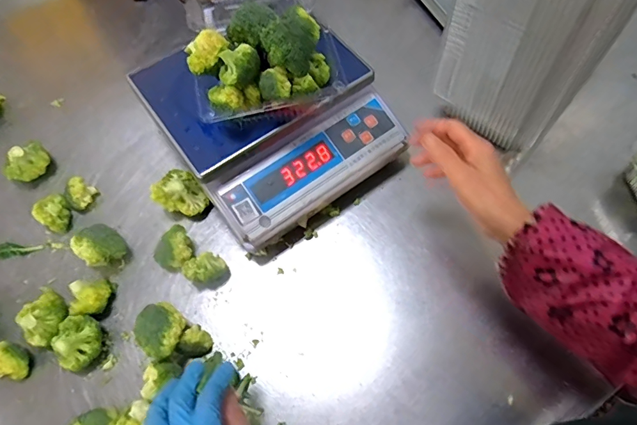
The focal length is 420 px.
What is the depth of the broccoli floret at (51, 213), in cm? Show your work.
Edge pixels: (31, 213), (71, 213)
Actual size ≈ 5.8 cm
Apparent size = 71 − 31 = 40 px
Distance from the camera = focal length × actual size ÷ apparent size = 420 × 5.8 ÷ 40 = 60.9 cm
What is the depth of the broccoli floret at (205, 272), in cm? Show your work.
Edge pixels: (180, 270), (229, 270)
Actual size ≈ 6.5 cm
Apparent size = 229 − 180 = 49 px
Distance from the camera = focal length × actual size ÷ apparent size = 420 × 6.5 ÷ 49 = 55.7 cm
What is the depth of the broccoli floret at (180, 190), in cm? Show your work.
Edge pixels: (166, 173), (198, 215)
Actual size ≈ 7.7 cm
Apparent size = √((198 − 166)² + (215 − 173)²) = 53 px
Distance from the camera = focal length × actual size ÷ apparent size = 420 × 7.7 ÷ 53 = 61.0 cm
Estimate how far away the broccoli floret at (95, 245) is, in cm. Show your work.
Edge pixels: (69, 245), (127, 245)
Actual size ≈ 7.9 cm
Apparent size = 127 − 69 = 58 px
Distance from the camera = focal length × actual size ÷ apparent size = 420 × 7.9 ÷ 58 = 57.2 cm
